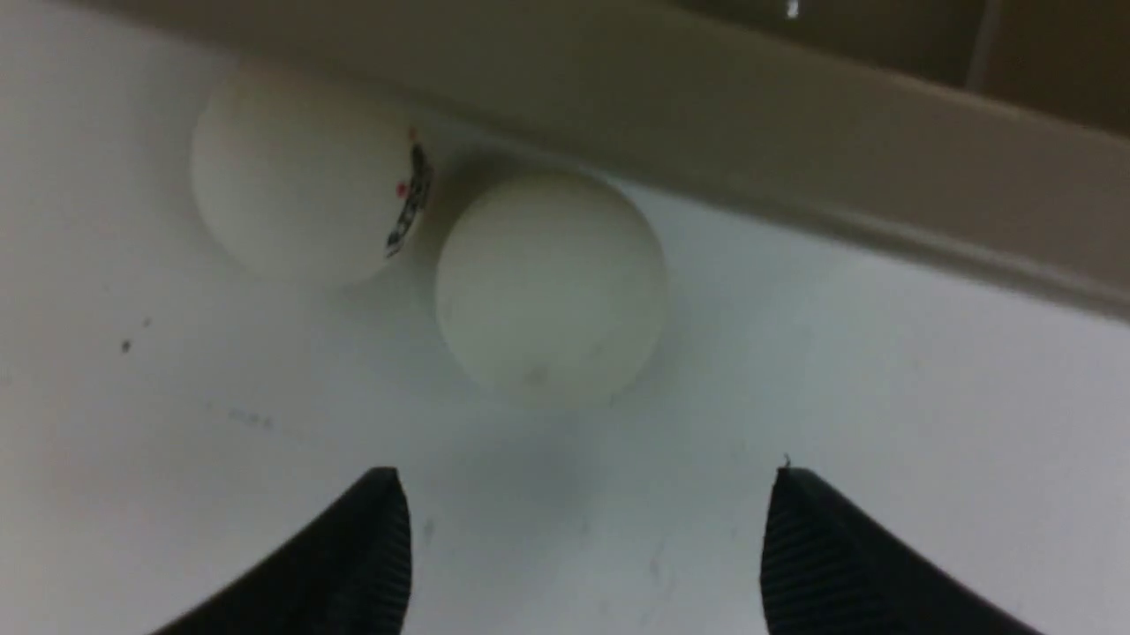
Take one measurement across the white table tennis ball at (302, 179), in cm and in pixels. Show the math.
Actual size ≈ 3.7 cm
Opposite edges: (192, 151), (421, 210)
Size in pixels = √((421 - 192)² + (210 - 151)²) = 236 px
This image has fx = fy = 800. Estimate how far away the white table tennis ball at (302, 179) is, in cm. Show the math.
Distance from the camera = focal length · actual size / size in pixels = 800 · 3.7 / 236 = 12.5 cm
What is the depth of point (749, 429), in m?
0.152
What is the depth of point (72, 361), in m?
0.159
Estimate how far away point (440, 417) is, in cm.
15.5
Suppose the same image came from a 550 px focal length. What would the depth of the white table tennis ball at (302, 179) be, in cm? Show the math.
Distance from the camera = focal length · actual size / size in pixels = 550 · 3.7 / 236 = 8.6 cm
